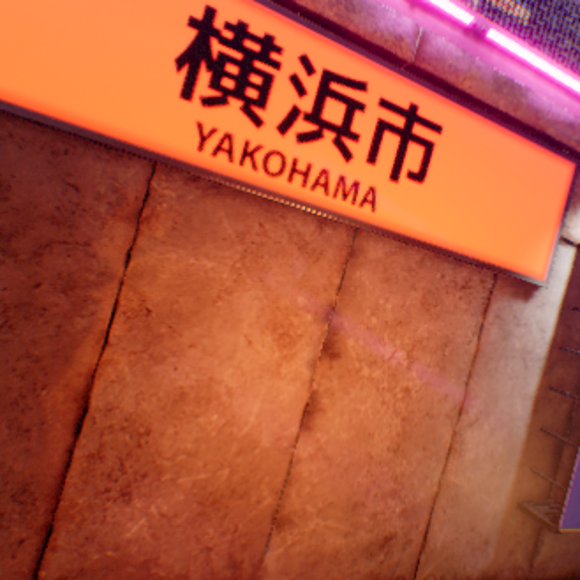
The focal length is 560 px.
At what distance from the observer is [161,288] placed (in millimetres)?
5236

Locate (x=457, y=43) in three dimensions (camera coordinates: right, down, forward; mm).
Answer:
(1959, -2883, 6219)

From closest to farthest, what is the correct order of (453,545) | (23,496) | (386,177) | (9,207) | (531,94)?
(9,207), (23,496), (386,177), (531,94), (453,545)

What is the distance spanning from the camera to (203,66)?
489 centimetres

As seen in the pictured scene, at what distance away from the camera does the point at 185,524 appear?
5.65 m

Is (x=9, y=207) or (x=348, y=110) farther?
(x=348, y=110)

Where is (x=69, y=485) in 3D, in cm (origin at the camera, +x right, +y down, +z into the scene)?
(-180, 164, 524)

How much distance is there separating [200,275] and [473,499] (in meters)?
4.45

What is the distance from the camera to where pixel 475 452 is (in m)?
6.81

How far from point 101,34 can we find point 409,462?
5.24 m

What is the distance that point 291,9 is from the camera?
517cm

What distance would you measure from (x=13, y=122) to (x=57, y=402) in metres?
2.25

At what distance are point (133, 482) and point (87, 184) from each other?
8.64 ft

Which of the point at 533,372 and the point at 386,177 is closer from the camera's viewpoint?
the point at 386,177

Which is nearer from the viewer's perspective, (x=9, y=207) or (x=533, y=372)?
(x=9, y=207)

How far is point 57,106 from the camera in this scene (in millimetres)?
4599

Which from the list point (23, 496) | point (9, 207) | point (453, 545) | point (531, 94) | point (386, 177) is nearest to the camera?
point (9, 207)

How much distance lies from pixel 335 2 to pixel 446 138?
177 cm

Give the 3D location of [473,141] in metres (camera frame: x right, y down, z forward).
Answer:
(2.05, -1.65, 5.95)

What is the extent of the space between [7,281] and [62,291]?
38 cm

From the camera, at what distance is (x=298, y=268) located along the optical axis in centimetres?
563

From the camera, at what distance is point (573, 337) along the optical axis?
23.5ft

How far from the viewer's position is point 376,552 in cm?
651
